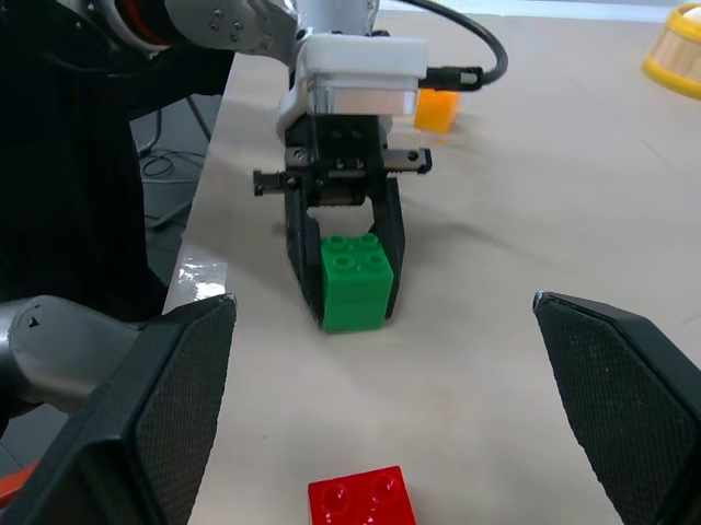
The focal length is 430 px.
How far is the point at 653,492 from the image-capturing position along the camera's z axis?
0.210 ft

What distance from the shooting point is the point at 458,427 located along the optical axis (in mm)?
183

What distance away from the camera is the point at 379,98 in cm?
17.5

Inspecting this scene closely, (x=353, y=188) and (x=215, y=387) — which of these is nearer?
(x=215, y=387)

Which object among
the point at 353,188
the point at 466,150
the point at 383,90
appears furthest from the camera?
the point at 466,150

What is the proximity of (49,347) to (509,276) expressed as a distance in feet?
1.126

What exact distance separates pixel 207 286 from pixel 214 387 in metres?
0.158

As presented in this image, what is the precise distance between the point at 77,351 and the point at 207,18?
0.276 m

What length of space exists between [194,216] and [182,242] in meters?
0.024

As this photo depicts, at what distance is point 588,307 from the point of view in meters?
0.083

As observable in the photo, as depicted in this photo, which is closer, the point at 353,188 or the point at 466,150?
the point at 353,188

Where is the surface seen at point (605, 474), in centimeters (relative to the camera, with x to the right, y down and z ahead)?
(4.6, 3.7, 7.6)

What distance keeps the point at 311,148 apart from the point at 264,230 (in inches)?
2.80

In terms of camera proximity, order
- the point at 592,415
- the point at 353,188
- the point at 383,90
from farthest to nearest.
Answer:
the point at 353,188
the point at 383,90
the point at 592,415

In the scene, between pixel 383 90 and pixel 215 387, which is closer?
pixel 215 387

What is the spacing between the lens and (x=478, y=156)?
34.3 cm

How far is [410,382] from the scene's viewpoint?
0.198 meters

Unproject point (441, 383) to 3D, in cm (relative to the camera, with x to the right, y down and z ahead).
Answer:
(4.5, 5.5, 19.8)

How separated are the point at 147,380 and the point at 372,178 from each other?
17.9 cm

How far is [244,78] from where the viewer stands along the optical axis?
1.400 ft

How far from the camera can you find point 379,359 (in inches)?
8.12

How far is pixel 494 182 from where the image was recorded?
1.046 feet

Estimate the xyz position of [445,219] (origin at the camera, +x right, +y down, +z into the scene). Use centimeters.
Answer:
(6.5, -2.8, 28.2)
